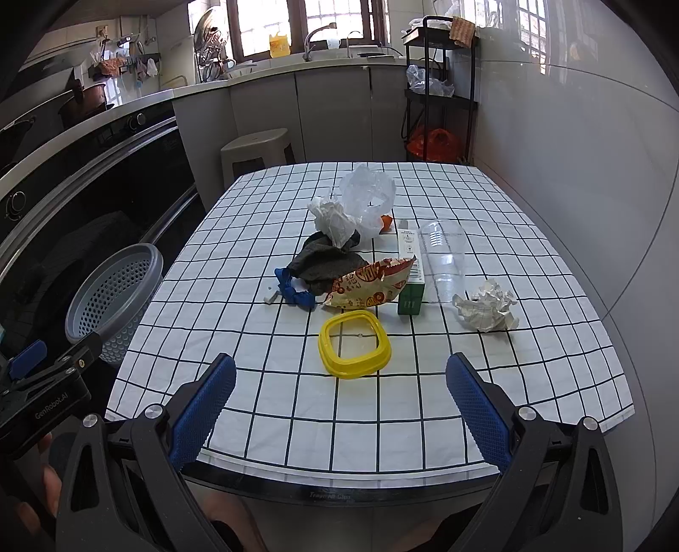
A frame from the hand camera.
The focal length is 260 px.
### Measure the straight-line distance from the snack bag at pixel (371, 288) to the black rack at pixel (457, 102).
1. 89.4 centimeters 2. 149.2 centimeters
1.

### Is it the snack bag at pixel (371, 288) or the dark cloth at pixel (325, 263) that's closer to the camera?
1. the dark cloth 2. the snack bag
2.

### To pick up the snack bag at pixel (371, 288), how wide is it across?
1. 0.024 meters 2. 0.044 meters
2.

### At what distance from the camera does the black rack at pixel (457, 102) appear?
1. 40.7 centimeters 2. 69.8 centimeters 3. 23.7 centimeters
2.

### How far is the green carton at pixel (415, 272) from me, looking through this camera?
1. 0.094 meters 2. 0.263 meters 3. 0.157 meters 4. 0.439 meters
2.

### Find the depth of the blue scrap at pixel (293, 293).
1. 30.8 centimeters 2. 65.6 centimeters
1.

